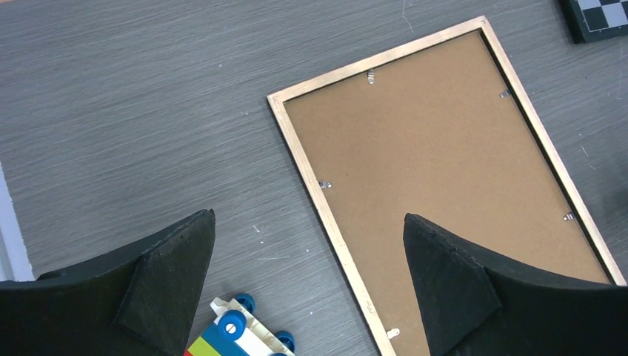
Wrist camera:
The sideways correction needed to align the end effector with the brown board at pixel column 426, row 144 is 15.1 centimeters right.
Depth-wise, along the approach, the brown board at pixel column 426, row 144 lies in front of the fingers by 22.4 centimeters.
